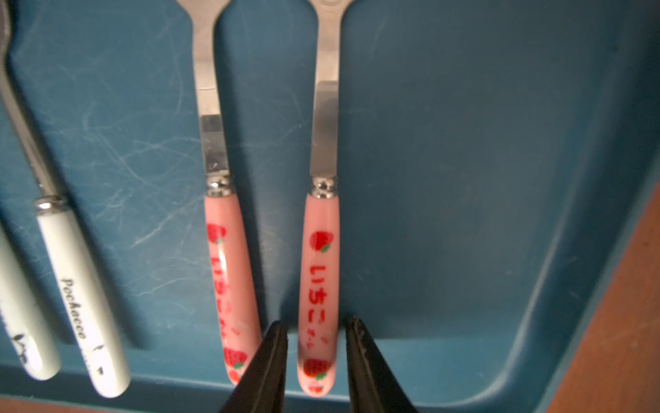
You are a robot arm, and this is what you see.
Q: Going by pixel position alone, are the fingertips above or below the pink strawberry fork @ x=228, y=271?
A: below
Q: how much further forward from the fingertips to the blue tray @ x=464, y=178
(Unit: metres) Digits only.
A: 0.009
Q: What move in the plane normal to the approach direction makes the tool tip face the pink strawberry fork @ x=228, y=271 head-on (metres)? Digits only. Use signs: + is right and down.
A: -0.033, -0.032
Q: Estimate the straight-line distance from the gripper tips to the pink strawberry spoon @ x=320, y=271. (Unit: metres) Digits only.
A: 0.034
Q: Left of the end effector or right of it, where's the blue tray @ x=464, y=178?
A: right
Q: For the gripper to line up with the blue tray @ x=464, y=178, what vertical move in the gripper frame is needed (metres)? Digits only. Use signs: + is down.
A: -0.061
